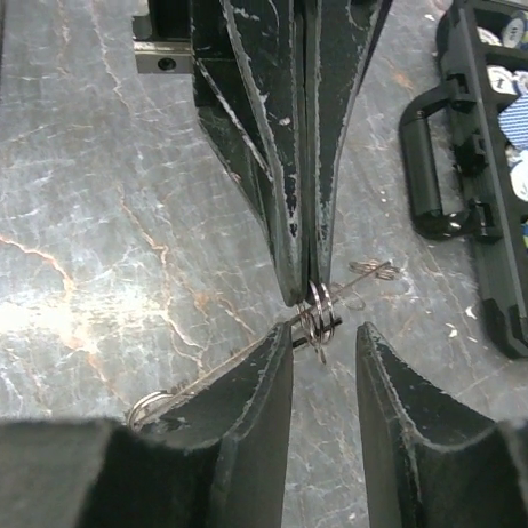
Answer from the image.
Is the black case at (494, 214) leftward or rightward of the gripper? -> right
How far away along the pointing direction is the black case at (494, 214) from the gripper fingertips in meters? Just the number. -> 0.196
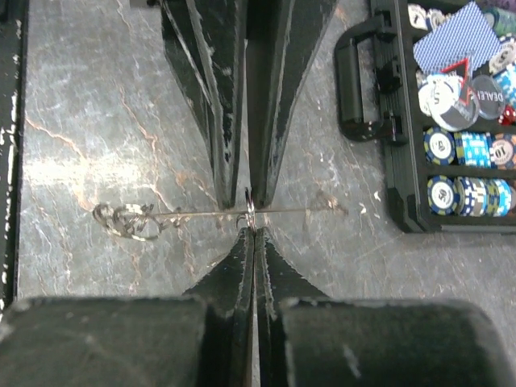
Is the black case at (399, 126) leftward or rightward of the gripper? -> right
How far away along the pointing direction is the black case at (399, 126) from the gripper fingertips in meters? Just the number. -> 0.193
